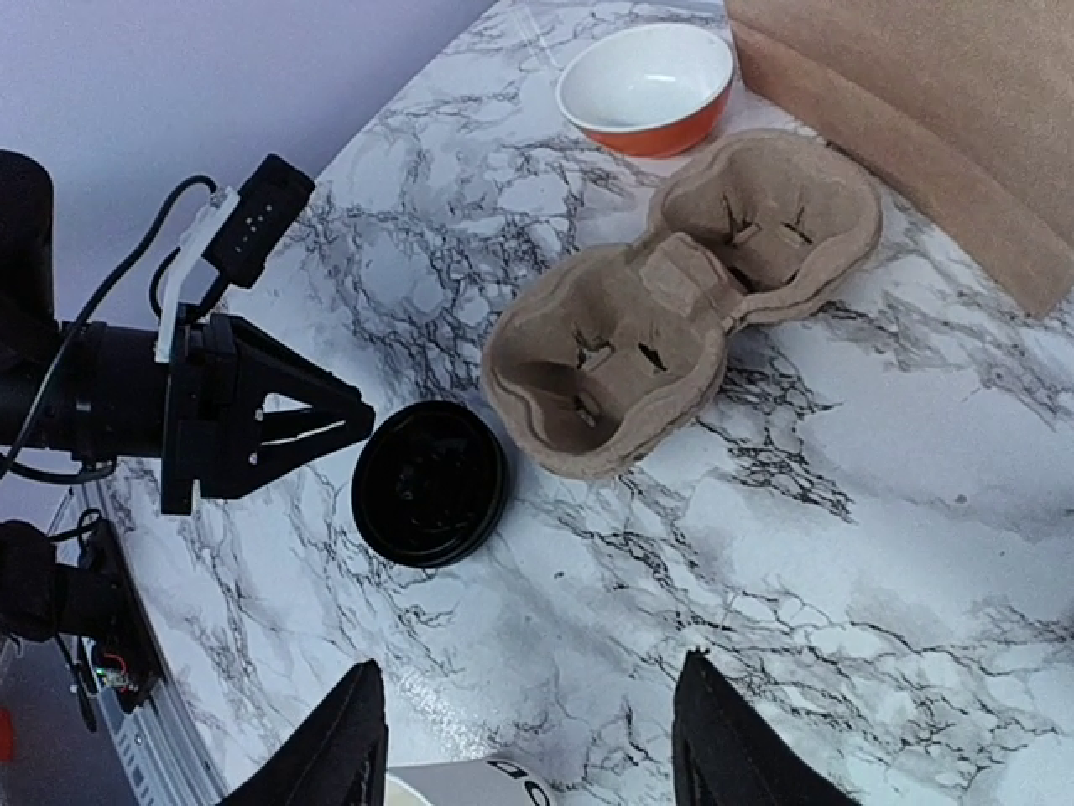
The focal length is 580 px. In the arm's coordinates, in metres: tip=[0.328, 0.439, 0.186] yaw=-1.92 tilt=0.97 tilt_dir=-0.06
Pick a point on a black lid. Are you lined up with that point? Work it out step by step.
Black lid: at (430, 487)
Spot straight below the gripper: (679, 667)
Offset right in the picture ~ -0.124 m
Offset up in the picture ~ 0.102 m
Picture right, in the arm's axes = (cos(yaw), sin(yaw)) = (cos(-1.92), sin(-1.92)) = (-0.342, -0.940)
Picture up, in the arm's axes = (-sin(yaw), cos(yaw)) = (0.940, -0.342)
Move = offset right * picture right + offset up * picture up = -0.124 * (-0.342, -0.940) + 0.102 * (0.940, -0.342) = (0.138, 0.082) m
Target = tip + move = (0.328, 0.439) + (0.138, 0.082) = (0.466, 0.521) m
Length of the move = sqrt(0.138**2 + 0.082**2) = 0.161 m
Lined up (within 0.02 m)? 0.161 >= 0.02, so no
